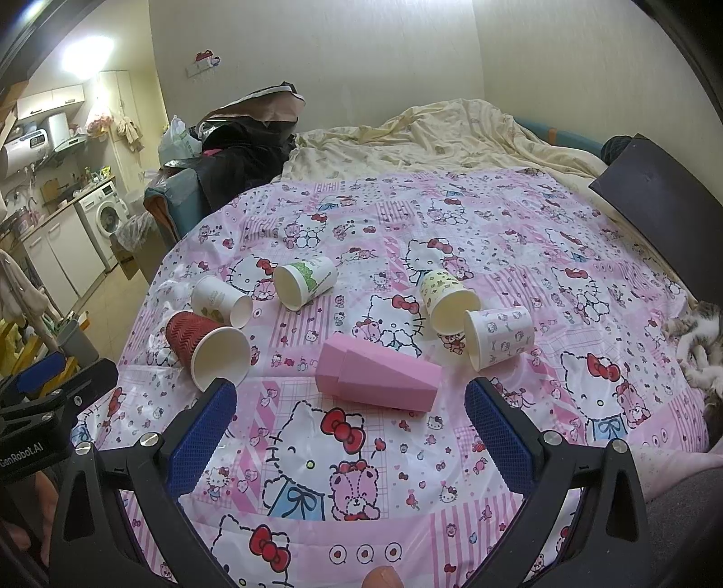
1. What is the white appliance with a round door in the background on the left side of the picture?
It is a front-loading washing machine.
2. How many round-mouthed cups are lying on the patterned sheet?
There are five round-mouthed cups lying on the sheet.
3. Which of these is closer to the viewer: the yellow-print cup seen at (447, 296) or the white patterned cup seen at (496, 334)?
the white patterned cup
4. 6 inches — is the faceted pink cup seen at (377, 378) closer than that to the camera? (yes/no)
no
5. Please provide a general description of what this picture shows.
A gripper with two dark fingers is positioned over a pink cartoon-cat-patterned sheet on which cups and a faceted pink object are lying, with a kitchen area visible in the left background.
6. Can you tell how far point (275, 177) is from the camera?
roughly 39.4 inches
